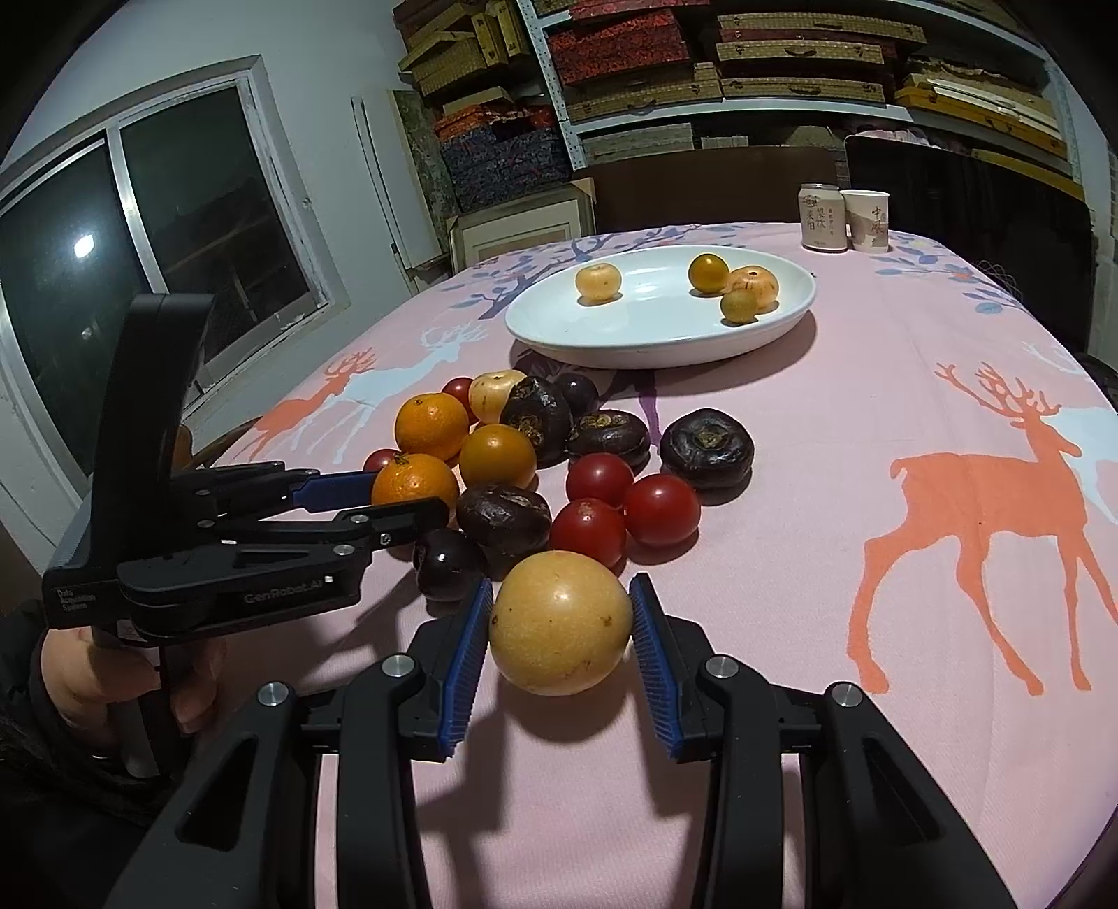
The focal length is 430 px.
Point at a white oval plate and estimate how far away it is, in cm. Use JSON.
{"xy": [657, 326], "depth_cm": 32.1}
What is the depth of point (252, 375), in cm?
109.7
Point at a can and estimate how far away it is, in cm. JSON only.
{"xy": [821, 200], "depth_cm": 38.6}
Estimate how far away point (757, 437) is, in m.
0.206
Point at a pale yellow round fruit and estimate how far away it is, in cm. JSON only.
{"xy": [560, 619], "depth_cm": 10.1}
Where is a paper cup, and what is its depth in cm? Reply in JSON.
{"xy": [867, 206], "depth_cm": 36.2}
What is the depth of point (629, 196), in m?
1.226
